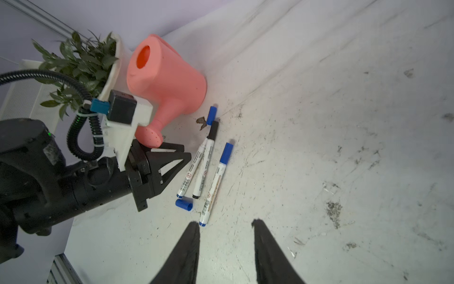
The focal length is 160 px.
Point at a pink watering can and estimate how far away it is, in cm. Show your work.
Position in the image: (167, 81)
Endpoints: (127, 69), (179, 115)
Span in pixels = √((179 − 127)² + (115 − 69)²) = 69 px
Actual span ≈ 12.2 cm
Depth = focal length × actual span ÷ span in pixels = 160 × 12.2 ÷ 69 = 28.3 cm
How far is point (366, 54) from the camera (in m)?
0.205
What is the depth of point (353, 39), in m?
0.217
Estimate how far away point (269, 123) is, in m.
0.254
